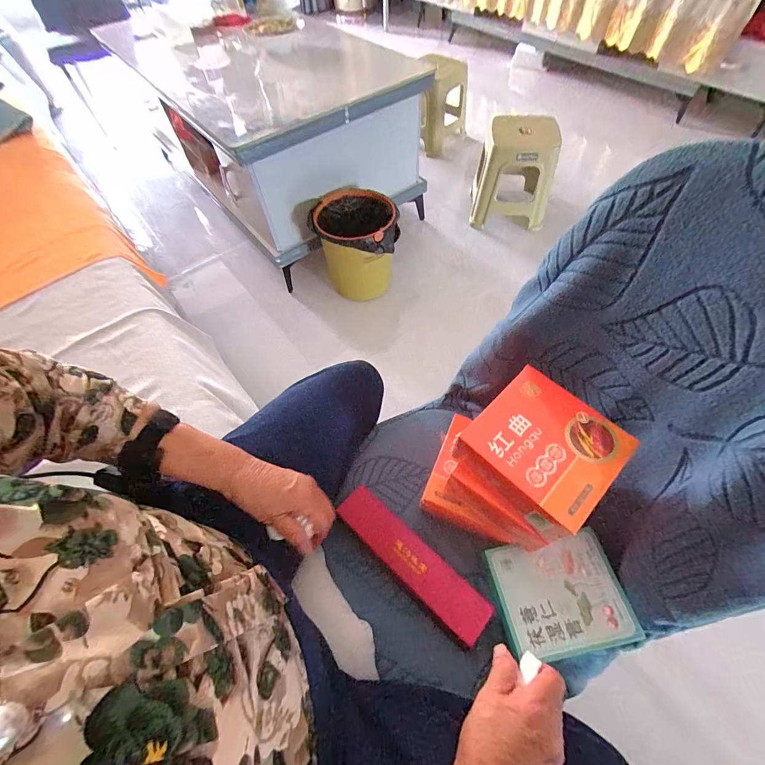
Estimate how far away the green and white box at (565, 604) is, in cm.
41.3
